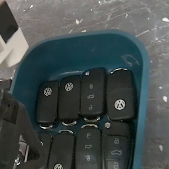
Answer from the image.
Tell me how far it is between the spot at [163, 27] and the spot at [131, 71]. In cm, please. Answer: About 7.6 cm, straight-line.
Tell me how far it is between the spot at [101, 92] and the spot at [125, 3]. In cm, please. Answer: About 14.5 cm, straight-line.
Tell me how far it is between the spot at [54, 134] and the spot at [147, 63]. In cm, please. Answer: About 14.6 cm, straight-line.
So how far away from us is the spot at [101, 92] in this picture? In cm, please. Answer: The depth is 29.9 cm.
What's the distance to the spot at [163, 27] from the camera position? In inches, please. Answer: About 13.3 in from the camera.
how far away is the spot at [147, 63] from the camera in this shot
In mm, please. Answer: That's 247 mm.
